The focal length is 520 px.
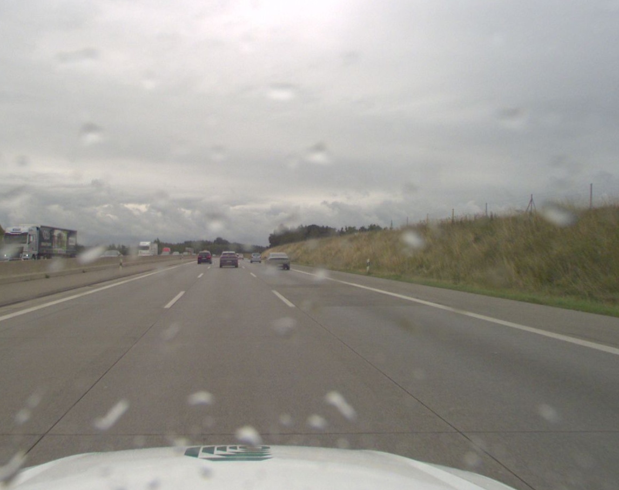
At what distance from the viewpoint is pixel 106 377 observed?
603cm

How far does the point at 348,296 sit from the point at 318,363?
1066 cm

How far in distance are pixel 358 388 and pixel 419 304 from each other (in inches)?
374

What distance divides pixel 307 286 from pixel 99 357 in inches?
602

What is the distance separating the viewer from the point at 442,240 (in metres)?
38.7

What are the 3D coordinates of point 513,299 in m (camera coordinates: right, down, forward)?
(5.91, 1.61, 17.11)

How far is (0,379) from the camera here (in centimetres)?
579

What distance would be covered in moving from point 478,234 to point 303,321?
23.2 m

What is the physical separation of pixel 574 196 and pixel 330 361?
22.6 meters

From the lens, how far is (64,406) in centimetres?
482

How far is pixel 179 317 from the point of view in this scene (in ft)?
38.0

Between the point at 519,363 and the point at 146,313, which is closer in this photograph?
the point at 519,363

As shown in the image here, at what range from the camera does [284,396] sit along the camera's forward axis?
5458mm

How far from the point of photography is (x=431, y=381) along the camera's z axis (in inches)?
252

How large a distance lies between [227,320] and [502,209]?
26461 mm

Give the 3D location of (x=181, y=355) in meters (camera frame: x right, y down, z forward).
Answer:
(-1.94, 1.60, 7.53)

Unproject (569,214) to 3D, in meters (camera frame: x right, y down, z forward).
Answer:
(11.64, -1.37, 26.81)

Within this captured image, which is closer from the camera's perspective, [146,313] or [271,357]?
[271,357]

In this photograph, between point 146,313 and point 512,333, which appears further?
point 146,313

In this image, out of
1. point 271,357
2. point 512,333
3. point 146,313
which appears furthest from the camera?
point 146,313

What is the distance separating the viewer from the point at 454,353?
807 centimetres

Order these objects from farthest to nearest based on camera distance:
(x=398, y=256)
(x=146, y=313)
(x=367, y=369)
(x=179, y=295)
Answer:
(x=398, y=256)
(x=179, y=295)
(x=146, y=313)
(x=367, y=369)

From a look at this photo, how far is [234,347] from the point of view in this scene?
8285mm
